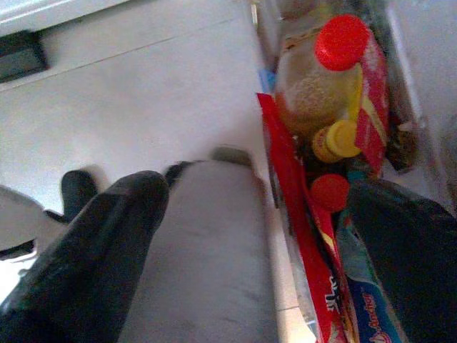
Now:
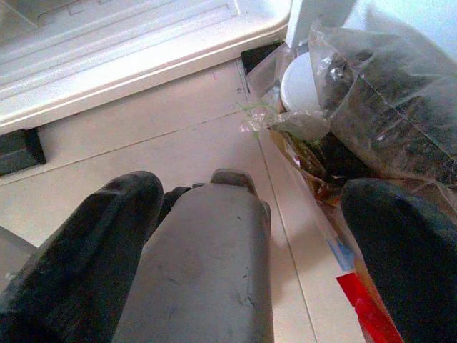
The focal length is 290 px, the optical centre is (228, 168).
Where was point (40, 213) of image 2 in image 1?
[45, 115]
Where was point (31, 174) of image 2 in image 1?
[36, 78]
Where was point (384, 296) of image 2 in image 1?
on the gripper
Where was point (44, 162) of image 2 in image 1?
[48, 67]
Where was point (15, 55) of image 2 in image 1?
out of view
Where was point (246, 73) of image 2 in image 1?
out of view
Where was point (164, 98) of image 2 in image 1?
[163, 5]
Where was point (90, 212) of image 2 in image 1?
on the gripper
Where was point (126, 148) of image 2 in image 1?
[127, 53]
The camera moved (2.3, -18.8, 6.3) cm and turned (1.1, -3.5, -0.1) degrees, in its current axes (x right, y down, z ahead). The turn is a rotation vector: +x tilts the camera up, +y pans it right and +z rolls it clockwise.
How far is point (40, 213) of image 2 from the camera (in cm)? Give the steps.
Match in image 1: (45, 115)
Lens distortion: small
Without the rotation = (45, 115) rotated by (-1.1, 3.5, 0.1) degrees = (69, 122)
Shift in y = 122 - 213 = -91 px
Pixels from centre = 122 - 168 = -46 px
Depth = (focal length * move down - pixels from centre * move ahead) / shift = (290 * (-18.8) - (-46) * 6.3) / (-91) = (-5452 - (-289.8)) / (-91) = -5162.2 / (-91) = 56.7 cm
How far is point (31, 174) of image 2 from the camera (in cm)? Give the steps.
Match in image 1: (36, 78)
Lens distortion: small
Without the rotation = (36, 78) rotated by (-1.1, 3.5, 0.1) degrees = (62, 87)
Shift in y = 87 - 174 = -87 px
Pixels from centre = 87 - 168 = -81 px
Depth = (focal length * move down - pixels from centre * move ahead) / shift = (290 * (-18.8) - (-81) * 6.3) / (-87) = (-5452 - (-510.3)) / (-87) = -4941.7 / (-87) = 56.8 cm
